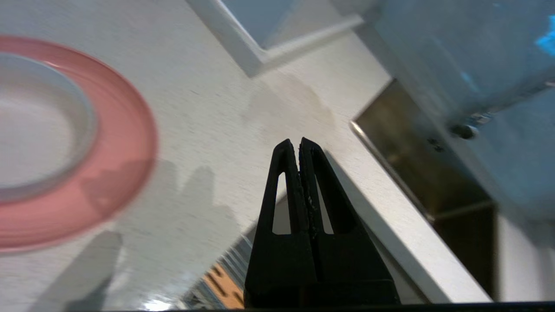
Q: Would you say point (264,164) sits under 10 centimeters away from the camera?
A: Nope
